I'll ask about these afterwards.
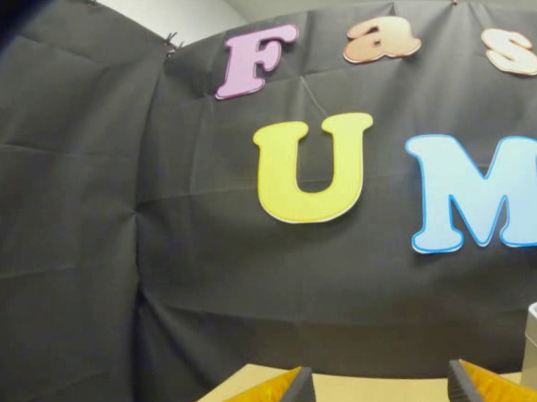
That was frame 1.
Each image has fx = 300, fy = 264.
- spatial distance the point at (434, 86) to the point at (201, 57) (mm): 834
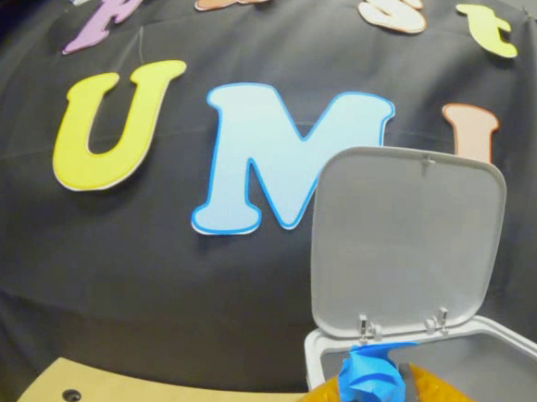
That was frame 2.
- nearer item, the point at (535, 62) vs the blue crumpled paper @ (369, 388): blue crumpled paper @ (369, 388)
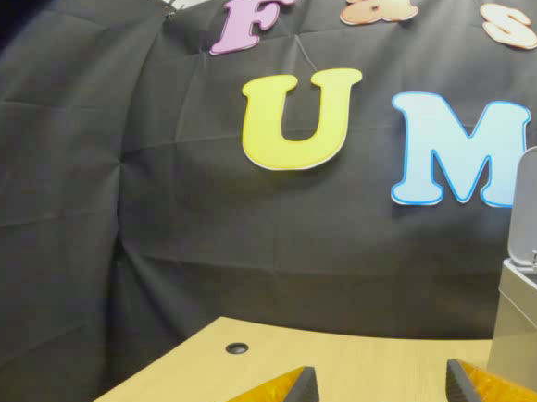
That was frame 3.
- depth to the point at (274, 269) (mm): 733
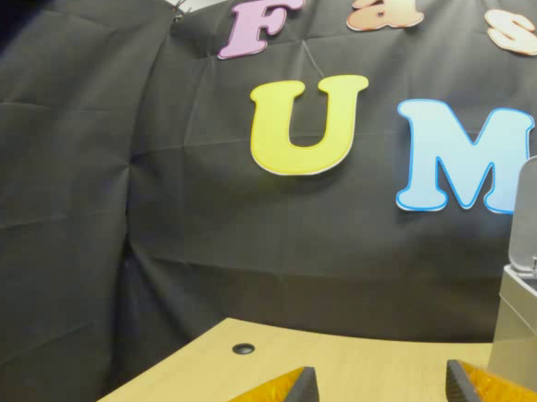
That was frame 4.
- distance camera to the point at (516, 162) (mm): 513
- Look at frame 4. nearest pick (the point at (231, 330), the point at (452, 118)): point at (452, 118)
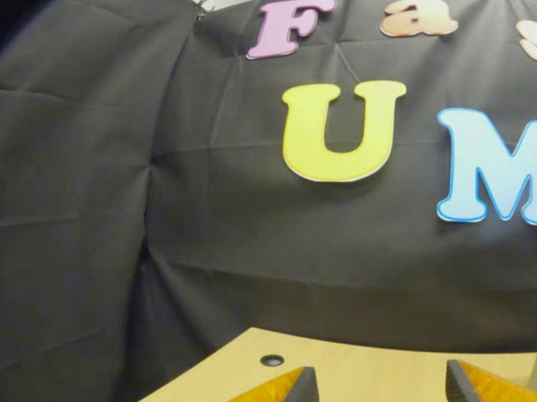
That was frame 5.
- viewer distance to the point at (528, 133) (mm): 491
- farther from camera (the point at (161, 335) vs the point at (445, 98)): point at (161, 335)
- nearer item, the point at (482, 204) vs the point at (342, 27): point at (482, 204)
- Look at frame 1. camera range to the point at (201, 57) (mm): 1003
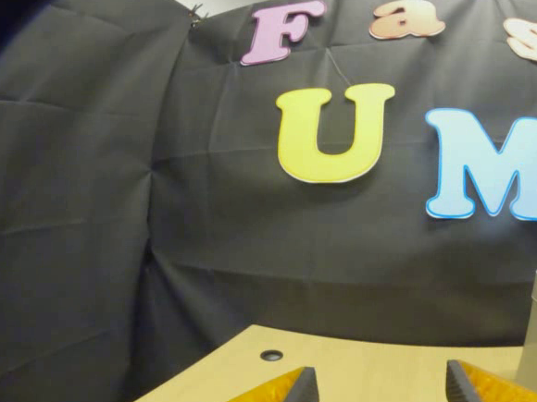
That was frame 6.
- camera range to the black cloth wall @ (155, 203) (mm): 991
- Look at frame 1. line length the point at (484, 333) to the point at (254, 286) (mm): 598
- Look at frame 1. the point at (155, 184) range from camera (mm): 964
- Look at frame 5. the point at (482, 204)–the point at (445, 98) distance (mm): 316
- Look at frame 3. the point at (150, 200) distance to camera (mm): 895
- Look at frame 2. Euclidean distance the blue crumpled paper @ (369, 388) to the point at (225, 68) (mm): 618
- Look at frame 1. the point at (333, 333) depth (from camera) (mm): 648
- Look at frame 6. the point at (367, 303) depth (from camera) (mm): 662
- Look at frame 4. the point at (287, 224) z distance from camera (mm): 741
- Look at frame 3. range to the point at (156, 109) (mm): 915
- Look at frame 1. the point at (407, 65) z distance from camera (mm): 667
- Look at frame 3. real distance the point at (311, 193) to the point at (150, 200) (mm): 521
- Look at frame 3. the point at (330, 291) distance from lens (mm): 679
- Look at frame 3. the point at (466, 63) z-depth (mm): 551
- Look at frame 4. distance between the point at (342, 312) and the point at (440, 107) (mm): 638
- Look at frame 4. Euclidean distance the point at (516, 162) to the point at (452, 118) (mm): 200
